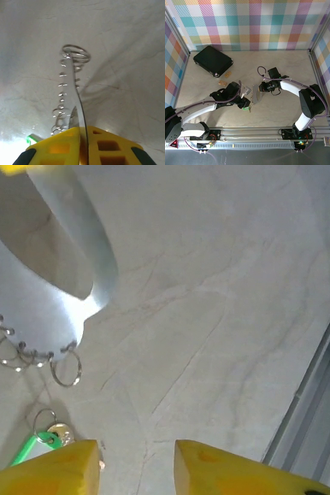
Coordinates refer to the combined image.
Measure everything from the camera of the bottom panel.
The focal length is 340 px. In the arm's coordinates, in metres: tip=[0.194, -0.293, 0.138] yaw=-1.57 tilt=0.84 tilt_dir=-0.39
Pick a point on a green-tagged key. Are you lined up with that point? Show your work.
Green-tagged key: at (54, 437)
Where the gripper would land if it went straight down: (56, 447)
Error right in the image ≈ -0.002 m
Error up in the image ≈ 0.005 m
Image right, in the arm's axes = (cos(yaw), sin(yaw)) = (cos(-1.57), sin(-1.57)) = (0.001, -1.000)
Image up, in the arm's axes = (-sin(yaw), cos(yaw)) = (1.000, 0.001)
Move = error right × image right + error up × image up = -0.002 × (0.001, -1.000) + 0.005 × (1.000, 0.001) = (0.005, 0.002) m
New position = tip + move = (0.194, -0.293) + (0.005, 0.002) = (0.199, -0.291) m
Length of the move = √(0.005² + 0.002²) = 0.005 m
Lined up (within 0.02 m)? 0.005 < 0.02, so yes
